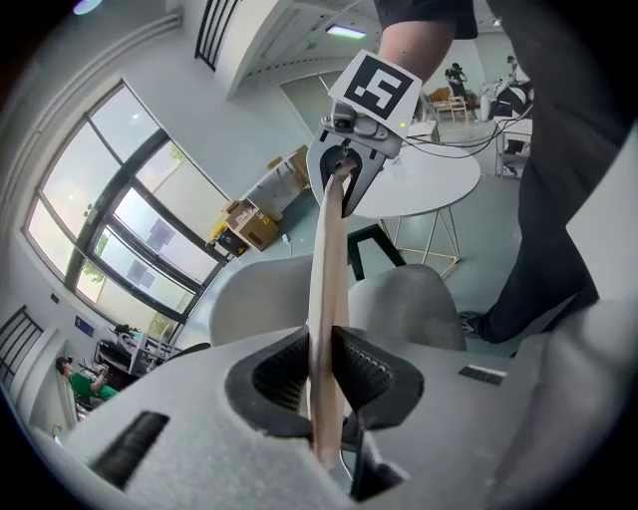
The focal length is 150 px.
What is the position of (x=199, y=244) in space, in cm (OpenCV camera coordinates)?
(-210.5, -16.3, 223.2)

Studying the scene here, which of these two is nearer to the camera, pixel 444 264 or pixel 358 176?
pixel 358 176

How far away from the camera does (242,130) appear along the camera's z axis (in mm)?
2008

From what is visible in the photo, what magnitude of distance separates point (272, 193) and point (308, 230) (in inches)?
45.32

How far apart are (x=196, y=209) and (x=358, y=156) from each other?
2.939 m

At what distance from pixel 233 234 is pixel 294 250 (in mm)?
1328

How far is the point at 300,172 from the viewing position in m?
2.626

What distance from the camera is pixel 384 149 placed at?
5.93 inches

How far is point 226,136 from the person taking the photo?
1.890 meters

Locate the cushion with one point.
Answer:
[328, 298]

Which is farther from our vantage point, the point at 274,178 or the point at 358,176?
the point at 274,178

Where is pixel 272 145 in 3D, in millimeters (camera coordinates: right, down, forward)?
(-893, -2047, 2422)

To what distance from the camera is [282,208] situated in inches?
102.77

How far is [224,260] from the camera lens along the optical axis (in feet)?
8.364

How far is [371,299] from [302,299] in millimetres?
220

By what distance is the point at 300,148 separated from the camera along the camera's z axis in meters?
2.707

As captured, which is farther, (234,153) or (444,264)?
(234,153)

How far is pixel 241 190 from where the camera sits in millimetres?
2296
